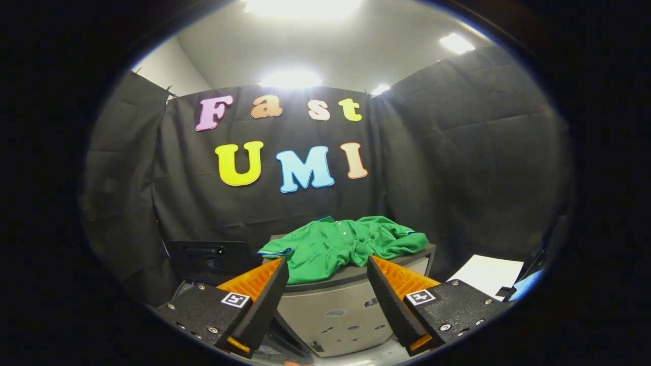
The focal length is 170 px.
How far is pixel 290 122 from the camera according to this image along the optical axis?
1038 millimetres

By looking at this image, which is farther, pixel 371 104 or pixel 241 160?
pixel 371 104

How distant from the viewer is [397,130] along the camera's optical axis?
107.8cm

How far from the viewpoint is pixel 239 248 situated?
1.399 feet

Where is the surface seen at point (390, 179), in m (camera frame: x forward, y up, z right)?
(1.144, 0.089, 0.438)

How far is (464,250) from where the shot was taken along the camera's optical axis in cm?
66.9

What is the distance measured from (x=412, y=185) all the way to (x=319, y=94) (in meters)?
1.06

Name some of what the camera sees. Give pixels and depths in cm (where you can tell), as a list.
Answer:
- white sheet (491,274)
- handle-like bar (199,250): 39.2 cm
- green shirt (341,244): 36.5 cm

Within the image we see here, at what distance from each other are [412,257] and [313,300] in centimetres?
22.0

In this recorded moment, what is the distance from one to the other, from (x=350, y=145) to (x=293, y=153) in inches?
16.27

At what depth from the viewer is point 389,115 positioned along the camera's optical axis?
1131 millimetres

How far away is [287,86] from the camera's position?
3.442 feet

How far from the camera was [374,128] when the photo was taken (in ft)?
3.98

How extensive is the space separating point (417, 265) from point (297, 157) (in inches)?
37.26

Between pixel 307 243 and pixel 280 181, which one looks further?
pixel 280 181

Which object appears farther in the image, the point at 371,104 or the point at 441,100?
the point at 371,104

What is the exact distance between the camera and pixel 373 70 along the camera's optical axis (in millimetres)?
1567

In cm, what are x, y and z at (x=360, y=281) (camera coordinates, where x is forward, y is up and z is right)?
(27.0, -20.2, 6.0)
